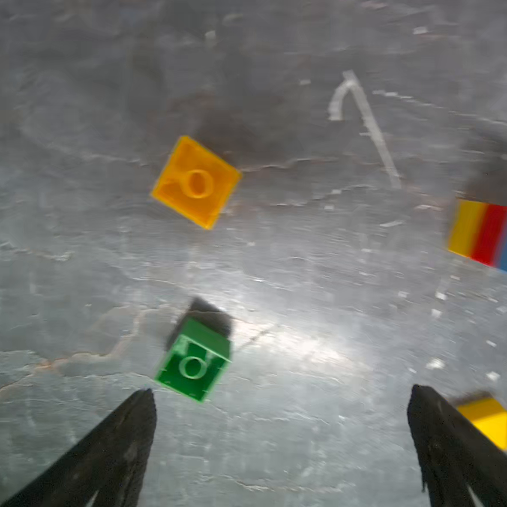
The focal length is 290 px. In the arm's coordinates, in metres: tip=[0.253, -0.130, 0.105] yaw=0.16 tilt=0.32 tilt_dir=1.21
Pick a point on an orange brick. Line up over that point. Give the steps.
Orange brick: at (195, 181)
Going straight down, the gripper lands at: (259, 302)
Offset right in the picture ≈ -0.032 m
Offset up in the picture ≈ 0.070 m
Picture right, in the arm's axes = (cos(yaw), sin(yaw)) = (cos(0.16), sin(0.16)) = (0.987, 0.159)
Picture up, in the arm's axes = (-sin(yaw), cos(yaw)) = (-0.159, 0.987)
Move = offset right · picture right + offset up · picture up = -0.032 · (0.987, 0.159) + 0.070 · (-0.159, 0.987) = (-0.043, 0.064) m
New position = tip + move = (0.253, -0.130) + (-0.043, 0.064) = (0.210, -0.066) m
Length of the move = √((-0.043)² + 0.064²) = 0.077 m
Already lined up (within 0.02 m)? 0.077 ≥ 0.02, so no
